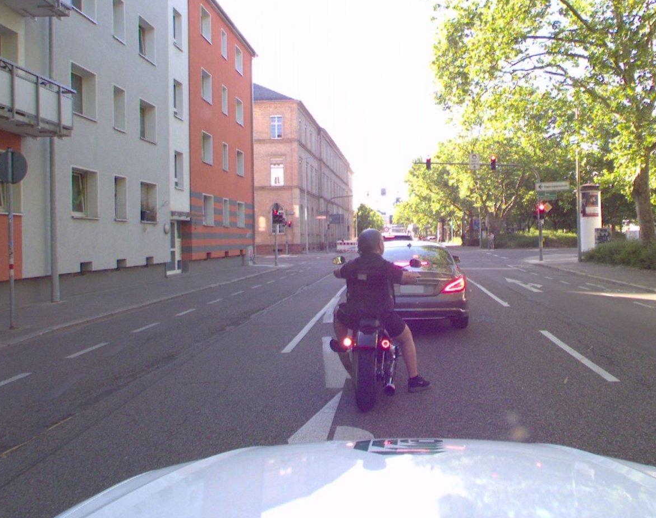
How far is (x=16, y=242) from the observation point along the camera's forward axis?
13031mm

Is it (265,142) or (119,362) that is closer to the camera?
(119,362)

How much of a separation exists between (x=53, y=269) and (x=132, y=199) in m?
4.77

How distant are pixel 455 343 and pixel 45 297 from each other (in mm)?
10918

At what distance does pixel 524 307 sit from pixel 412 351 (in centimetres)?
630

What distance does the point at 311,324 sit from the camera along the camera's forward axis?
9.83 m

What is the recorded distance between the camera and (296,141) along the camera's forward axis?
48.8 meters

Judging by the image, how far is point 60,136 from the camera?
1312 centimetres

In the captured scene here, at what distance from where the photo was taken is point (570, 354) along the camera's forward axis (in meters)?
6.56

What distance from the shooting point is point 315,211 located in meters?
58.3

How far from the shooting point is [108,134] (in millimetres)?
16843

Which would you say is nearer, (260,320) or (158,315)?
(260,320)

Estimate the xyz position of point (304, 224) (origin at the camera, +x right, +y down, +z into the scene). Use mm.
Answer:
(-1939, -3267, 51850)

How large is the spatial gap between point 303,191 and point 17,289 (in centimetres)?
3923

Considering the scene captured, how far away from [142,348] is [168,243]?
12.9 meters

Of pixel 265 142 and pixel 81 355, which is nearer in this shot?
pixel 81 355

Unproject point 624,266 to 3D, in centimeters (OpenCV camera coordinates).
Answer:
(1168, 31, 2012)

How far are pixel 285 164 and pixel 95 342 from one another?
135 ft

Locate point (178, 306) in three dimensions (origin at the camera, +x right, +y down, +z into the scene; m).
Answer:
(-3.53, 1.09, 13.85)

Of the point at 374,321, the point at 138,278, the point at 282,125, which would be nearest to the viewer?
the point at 374,321

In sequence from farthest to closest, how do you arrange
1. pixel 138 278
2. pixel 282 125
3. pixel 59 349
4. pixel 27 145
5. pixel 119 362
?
pixel 282 125 > pixel 138 278 > pixel 27 145 > pixel 59 349 > pixel 119 362

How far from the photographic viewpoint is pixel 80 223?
606 inches

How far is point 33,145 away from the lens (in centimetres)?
1353
